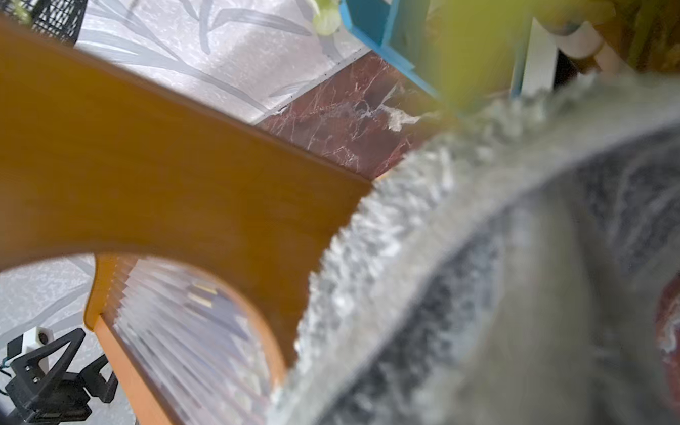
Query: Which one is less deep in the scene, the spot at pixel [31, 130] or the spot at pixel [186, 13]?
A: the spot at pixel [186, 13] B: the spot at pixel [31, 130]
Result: B: the spot at pixel [31, 130]
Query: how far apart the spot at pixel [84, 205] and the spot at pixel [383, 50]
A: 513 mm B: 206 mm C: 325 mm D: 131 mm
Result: D: 131 mm
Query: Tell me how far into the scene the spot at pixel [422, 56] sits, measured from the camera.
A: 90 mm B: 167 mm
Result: B: 167 mm
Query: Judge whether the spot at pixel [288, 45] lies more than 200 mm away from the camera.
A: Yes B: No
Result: A: Yes
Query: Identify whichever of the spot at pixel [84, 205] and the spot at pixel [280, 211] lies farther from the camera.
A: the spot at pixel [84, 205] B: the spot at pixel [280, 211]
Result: B: the spot at pixel [280, 211]
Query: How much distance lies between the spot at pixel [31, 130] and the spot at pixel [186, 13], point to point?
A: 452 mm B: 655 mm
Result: A: 452 mm
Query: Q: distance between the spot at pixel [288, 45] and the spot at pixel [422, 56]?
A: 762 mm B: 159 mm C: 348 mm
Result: C: 348 mm
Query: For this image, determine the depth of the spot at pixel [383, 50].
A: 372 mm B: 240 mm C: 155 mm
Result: C: 155 mm
